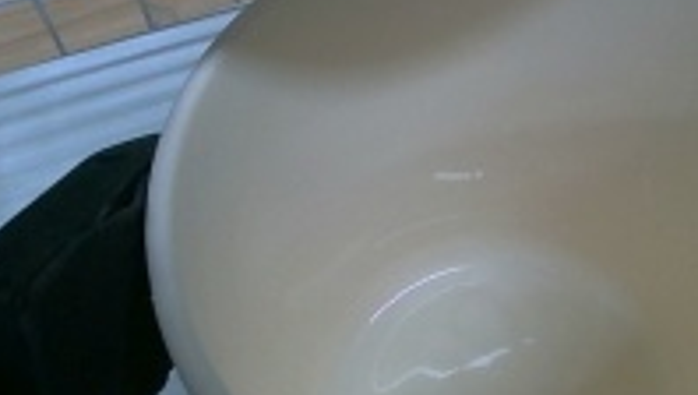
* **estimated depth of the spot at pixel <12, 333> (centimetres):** 6.6
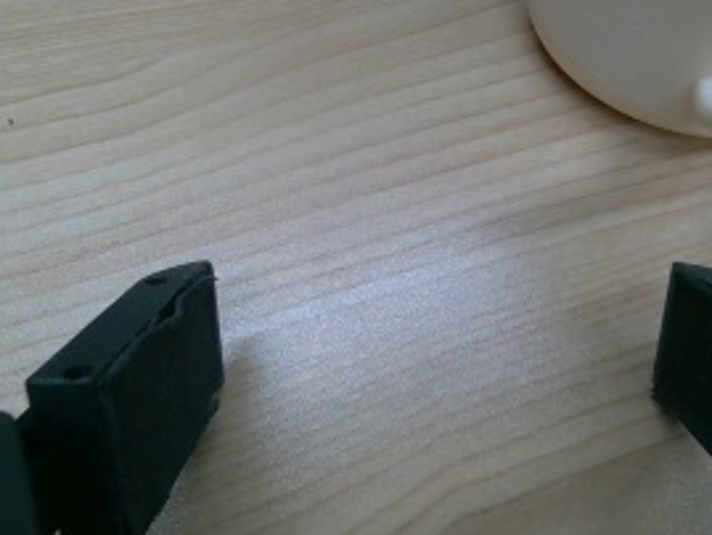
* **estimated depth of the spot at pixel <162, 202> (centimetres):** 12.3
